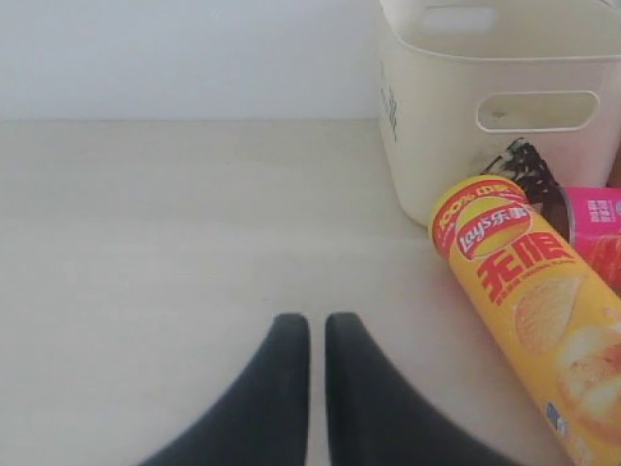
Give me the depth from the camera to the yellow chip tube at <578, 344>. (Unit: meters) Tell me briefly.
About 0.307 meters from the camera.

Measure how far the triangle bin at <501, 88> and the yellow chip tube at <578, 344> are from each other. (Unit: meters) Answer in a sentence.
They're about 0.179 meters apart.

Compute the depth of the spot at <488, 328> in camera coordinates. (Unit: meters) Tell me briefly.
0.372 meters.

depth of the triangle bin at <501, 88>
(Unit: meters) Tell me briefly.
Maybe 0.408 meters.

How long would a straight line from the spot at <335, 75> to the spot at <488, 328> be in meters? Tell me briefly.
Roughly 0.380 meters.

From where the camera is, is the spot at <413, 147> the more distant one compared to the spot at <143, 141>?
no

